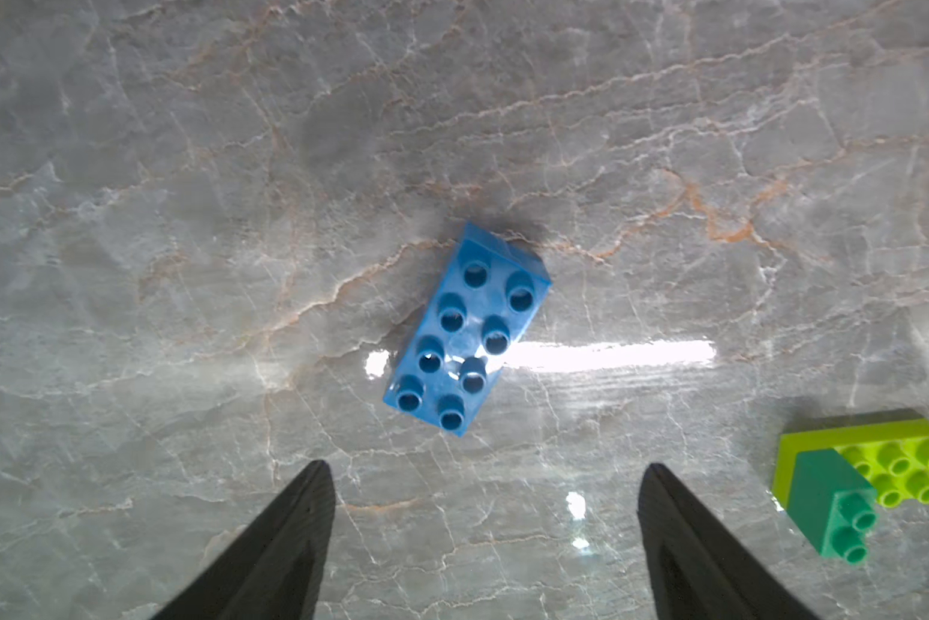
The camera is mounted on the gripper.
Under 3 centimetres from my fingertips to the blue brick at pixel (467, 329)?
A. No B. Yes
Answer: A. No
